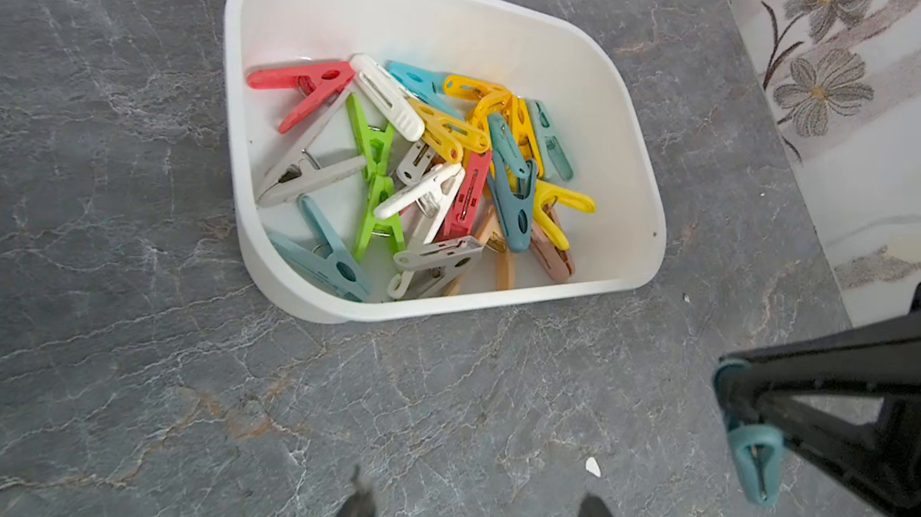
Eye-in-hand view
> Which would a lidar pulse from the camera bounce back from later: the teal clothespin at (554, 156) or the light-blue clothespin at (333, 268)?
the teal clothespin
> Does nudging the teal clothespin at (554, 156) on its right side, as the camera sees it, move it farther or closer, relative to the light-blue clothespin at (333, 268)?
closer
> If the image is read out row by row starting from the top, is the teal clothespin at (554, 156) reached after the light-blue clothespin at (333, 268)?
no
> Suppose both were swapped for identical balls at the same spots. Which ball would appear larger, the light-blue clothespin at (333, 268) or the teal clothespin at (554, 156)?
the light-blue clothespin
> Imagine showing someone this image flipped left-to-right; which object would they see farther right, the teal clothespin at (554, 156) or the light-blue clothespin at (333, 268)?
the light-blue clothespin
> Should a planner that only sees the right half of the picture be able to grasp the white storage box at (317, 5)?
no
